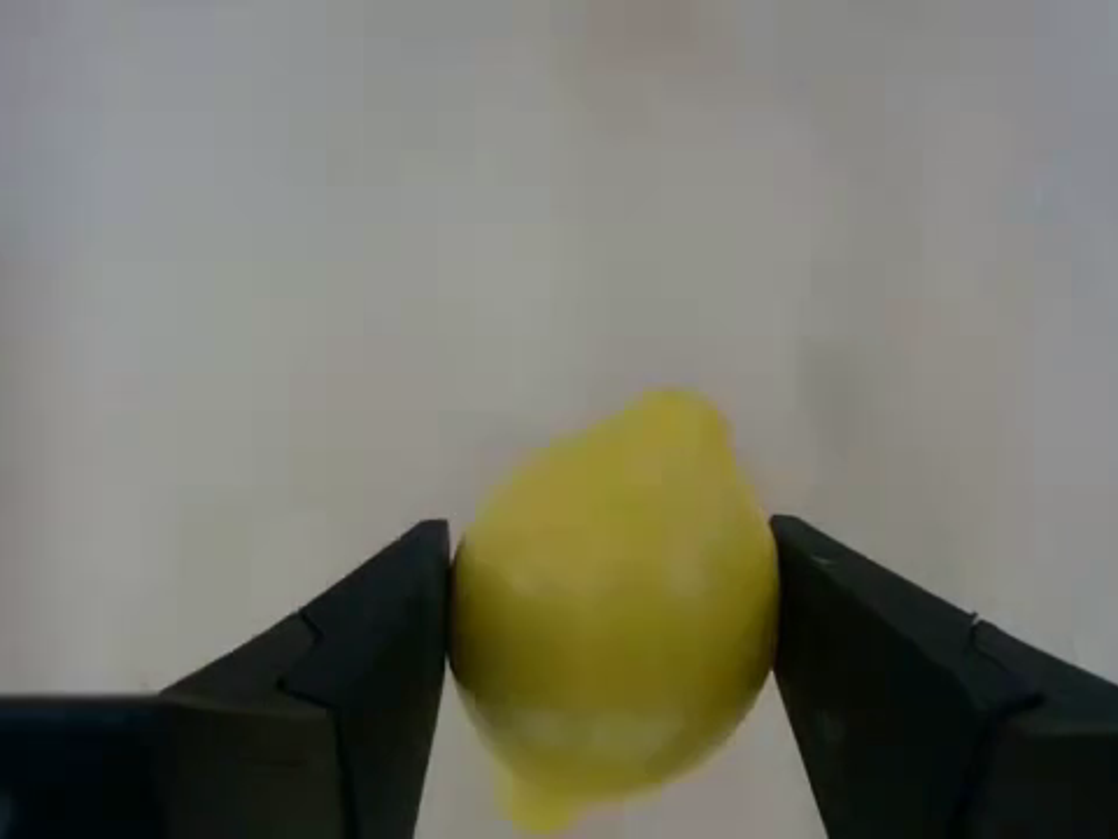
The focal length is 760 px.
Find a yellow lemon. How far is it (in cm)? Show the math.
Location: (613, 590)
Opposite edges: (545, 450), (680, 770)
Size in pixels = √((680 − 545)² + (770 − 450)²) = 347 px
Actual size ≈ 4.3 cm
Distance from the camera = focal length × actual size ÷ size in pixels = 760 × 4.3 ÷ 347 = 9.4 cm
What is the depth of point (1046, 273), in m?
0.20
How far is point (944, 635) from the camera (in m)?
0.07
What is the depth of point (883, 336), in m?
0.20
